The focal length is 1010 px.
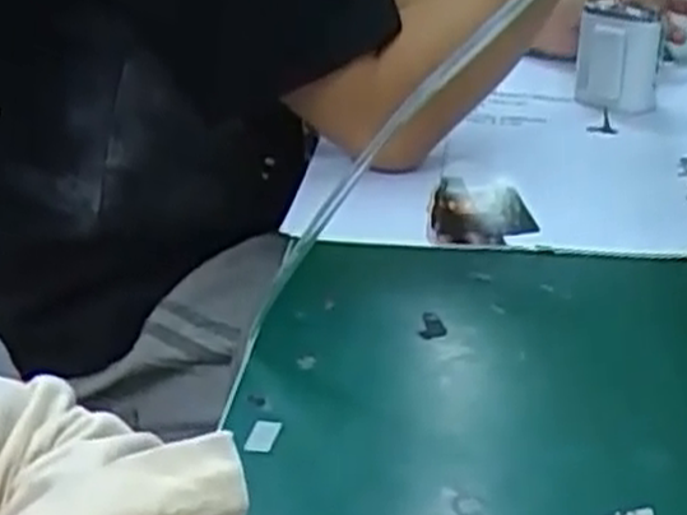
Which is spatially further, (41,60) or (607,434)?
(41,60)

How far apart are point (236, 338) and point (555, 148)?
0.928ft

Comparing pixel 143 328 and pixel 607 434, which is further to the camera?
pixel 143 328

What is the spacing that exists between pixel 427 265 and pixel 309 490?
0.684ft

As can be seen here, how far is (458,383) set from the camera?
0.49 metres

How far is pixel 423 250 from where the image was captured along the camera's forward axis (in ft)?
2.01

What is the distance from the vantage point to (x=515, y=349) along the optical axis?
50.6 cm

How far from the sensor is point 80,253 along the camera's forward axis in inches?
30.74

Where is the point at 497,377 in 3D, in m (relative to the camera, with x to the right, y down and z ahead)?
(0.075, 0.058, 0.485)

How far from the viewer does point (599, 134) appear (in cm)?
77.9

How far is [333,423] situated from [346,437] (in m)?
0.01

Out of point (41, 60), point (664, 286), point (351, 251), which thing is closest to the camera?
point (664, 286)

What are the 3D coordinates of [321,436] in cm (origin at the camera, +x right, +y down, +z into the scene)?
(-1.0, 8.2, 46.3)

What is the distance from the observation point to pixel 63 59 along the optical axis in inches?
29.16

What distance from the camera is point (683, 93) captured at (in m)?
0.83

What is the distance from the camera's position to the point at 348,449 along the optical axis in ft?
1.48

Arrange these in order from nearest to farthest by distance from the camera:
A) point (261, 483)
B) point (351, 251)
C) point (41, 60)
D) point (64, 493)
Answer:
point (64, 493)
point (261, 483)
point (351, 251)
point (41, 60)

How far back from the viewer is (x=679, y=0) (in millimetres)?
866

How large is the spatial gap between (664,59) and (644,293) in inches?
13.27

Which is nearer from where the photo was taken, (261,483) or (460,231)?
(261,483)

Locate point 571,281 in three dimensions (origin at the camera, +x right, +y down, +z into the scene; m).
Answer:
(0.133, 0.014, 0.580)

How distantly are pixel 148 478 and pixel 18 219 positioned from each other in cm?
57.4
